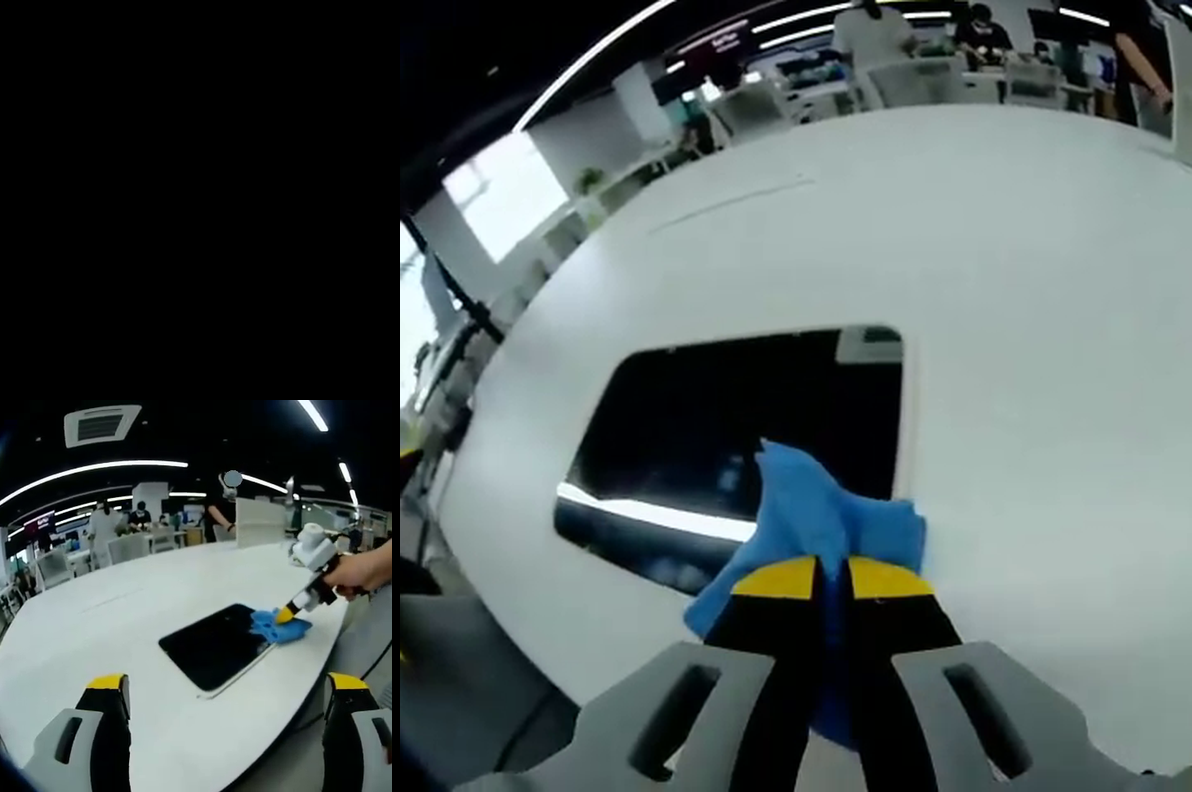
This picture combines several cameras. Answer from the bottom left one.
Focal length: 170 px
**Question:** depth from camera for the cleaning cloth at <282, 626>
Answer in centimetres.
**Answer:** It's about 29.8 centimetres away.

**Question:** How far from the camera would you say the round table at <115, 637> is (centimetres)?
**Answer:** Approximately 35.8 centimetres.

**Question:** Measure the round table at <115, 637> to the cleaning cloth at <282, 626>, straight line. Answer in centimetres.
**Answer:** My estimate is 35.7 centimetres.

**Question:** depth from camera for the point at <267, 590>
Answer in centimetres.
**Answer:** 50.7 centimetres, roughly.

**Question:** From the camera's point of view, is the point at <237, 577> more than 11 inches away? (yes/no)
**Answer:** yes

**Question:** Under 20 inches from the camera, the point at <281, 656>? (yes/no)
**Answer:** yes

